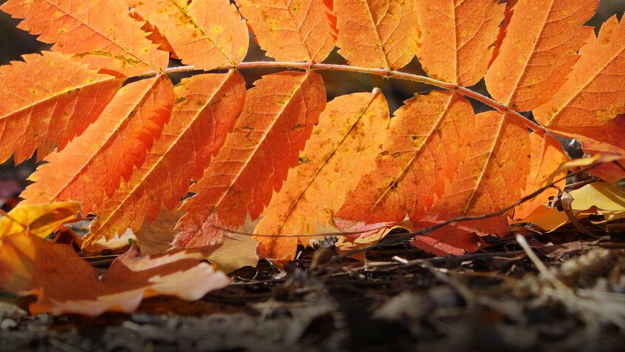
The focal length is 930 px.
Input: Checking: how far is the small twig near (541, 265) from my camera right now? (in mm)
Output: Roughly 178 mm from the viewpoint.
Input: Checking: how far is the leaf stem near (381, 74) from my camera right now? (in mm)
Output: Roughly 201 mm from the viewpoint.
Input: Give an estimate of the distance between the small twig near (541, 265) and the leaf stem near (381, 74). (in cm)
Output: Roughly 5.2 cm in a straight line.
